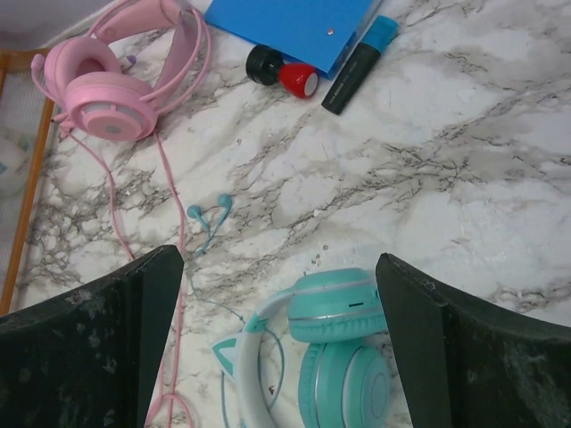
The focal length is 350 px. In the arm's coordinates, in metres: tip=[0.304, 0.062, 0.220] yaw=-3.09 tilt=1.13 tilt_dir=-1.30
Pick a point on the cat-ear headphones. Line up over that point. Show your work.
Cat-ear headphones: at (113, 106)
Spot straight below the gripper: (361, 275)
Error right in the picture ≈ -0.269 m
Error up in the picture ≈ 0.198 m
Picture right, in the arm's axes = (cos(yaw), sin(yaw)) = (cos(-3.09), sin(-3.09)) = (-0.999, -0.052)
Picture up, in the arm's axes = (-sin(yaw), cos(yaw)) = (0.052, -0.999)
Move = error right × picture right + error up × picture up = -0.269 × (-0.999, -0.052) + 0.198 × (0.052, -0.999) = (0.279, -0.184) m
New position = tip + move = (0.304, 0.062) + (0.279, -0.184) = (0.583, -0.122) m
Length of the move = √(0.279² + (-0.184)²) = 0.334 m
Lined up already (within 0.02 m)? 0.334 ≥ 0.02, so no
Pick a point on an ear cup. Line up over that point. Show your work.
Ear cup: at (76, 57)
Spot straight below the gripper: (361, 275)
Error right in the picture ≈ -0.332 m
Error up in the picture ≈ 0.275 m
Picture right, in the arm's axes = (cos(yaw), sin(yaw)) = (cos(-3.09), sin(-3.09)) = (-0.999, -0.052)
Picture up, in the arm's axes = (-sin(yaw), cos(yaw)) = (0.052, -0.999)
Move = error right × picture right + error up × picture up = -0.332 × (-0.999, -0.052) + 0.275 × (0.052, -0.999) = (0.346, -0.257) m
New position = tip + move = (0.304, 0.062) + (0.346, -0.257) = (0.650, -0.195) m
Length of the move = √(0.346² + (-0.257)²) = 0.431 m
Lined up already (within 0.02 m)? 0.431 ≥ 0.02, so no
